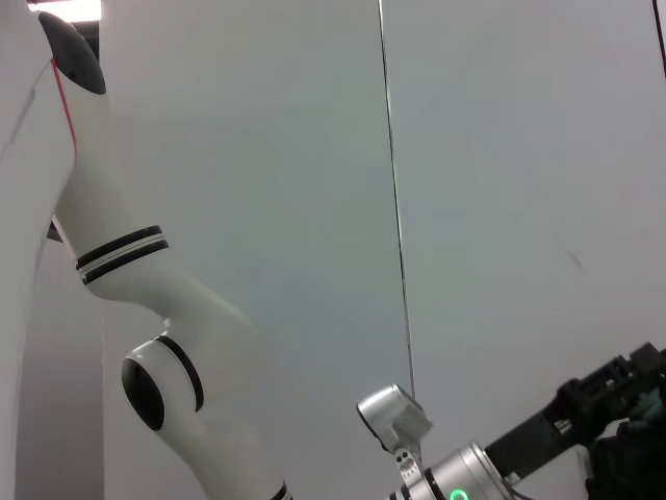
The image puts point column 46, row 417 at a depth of 142.2 cm.
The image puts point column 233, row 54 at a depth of 93.0 cm.
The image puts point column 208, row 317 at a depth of 50.5 cm.
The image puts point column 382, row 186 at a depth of 89.5 cm.
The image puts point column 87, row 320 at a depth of 144.3 cm.
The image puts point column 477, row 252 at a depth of 87.5 cm.
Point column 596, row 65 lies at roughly 89.5 cm from the camera.
